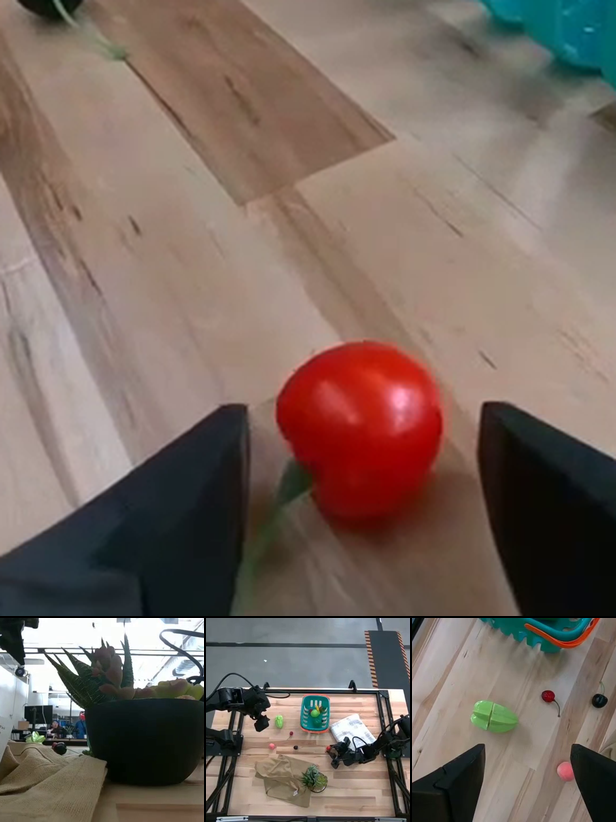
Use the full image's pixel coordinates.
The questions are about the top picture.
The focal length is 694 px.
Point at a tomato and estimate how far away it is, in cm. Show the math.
Position in the image: (357, 425)
Edges: (329, 348), (408, 506)
Span in the image = sqrt((408 - 329)**2 + (506 - 348)**2) = 177 px
Physical span ~ 2.6 cm
Depth = focal length * physical span / span in the image = 694 * 2.6 / 177 = 10.2 cm
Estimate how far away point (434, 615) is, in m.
0.099
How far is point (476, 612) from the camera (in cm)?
9.9
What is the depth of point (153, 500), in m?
0.072
